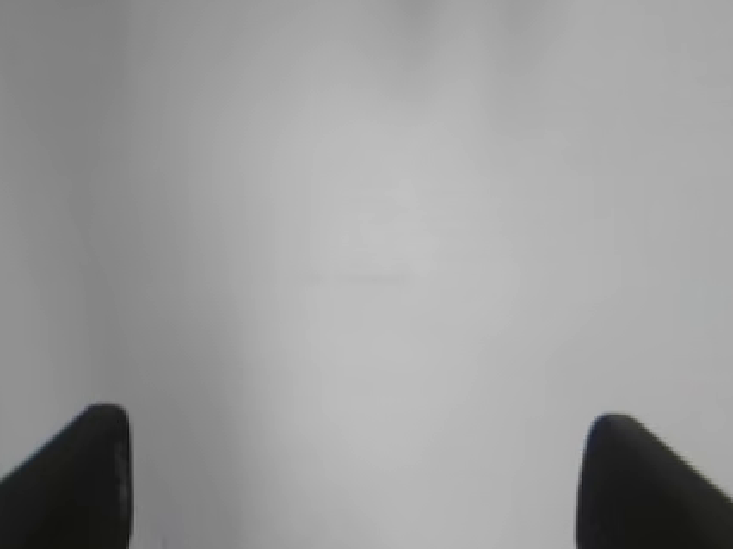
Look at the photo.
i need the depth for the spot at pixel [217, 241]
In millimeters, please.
249 mm

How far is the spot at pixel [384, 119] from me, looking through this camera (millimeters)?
229 mm

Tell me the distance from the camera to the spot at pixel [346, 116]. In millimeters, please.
229 mm

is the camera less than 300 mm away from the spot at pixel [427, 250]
yes

